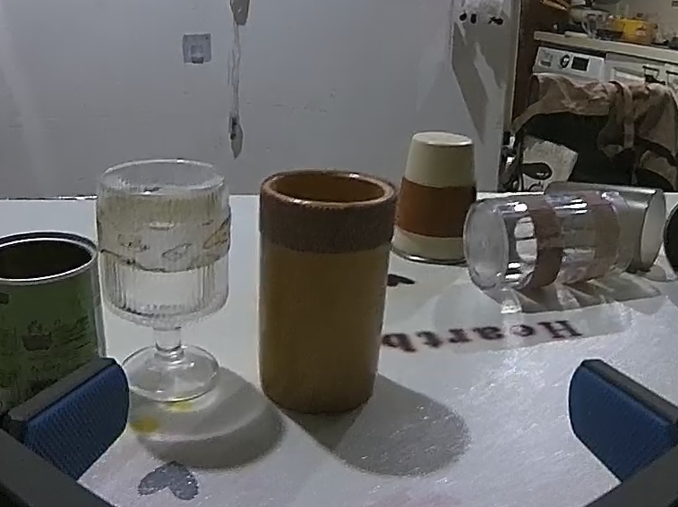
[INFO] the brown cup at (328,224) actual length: 13.5 centimetres.
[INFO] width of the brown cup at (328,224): 6.6 centimetres.
